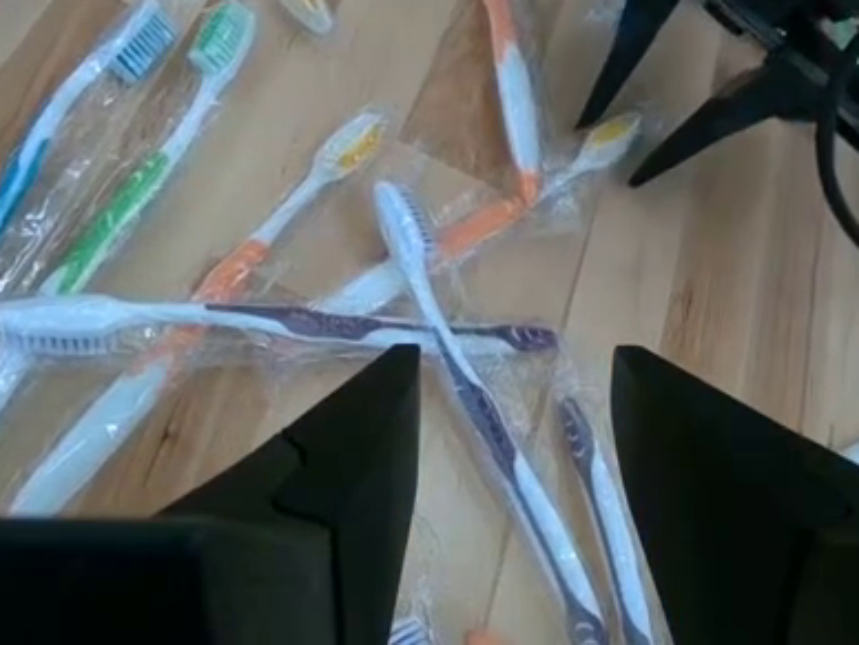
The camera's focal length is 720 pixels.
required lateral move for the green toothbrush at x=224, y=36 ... left
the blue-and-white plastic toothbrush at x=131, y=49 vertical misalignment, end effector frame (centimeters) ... up 3.5
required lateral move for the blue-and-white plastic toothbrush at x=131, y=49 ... left
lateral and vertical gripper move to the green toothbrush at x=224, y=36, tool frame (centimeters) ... left 9.2, up 3.8
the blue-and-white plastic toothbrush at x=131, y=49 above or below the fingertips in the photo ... above
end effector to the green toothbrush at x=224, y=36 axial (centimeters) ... 17.1
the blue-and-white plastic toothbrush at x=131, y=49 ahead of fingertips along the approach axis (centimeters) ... 15.8
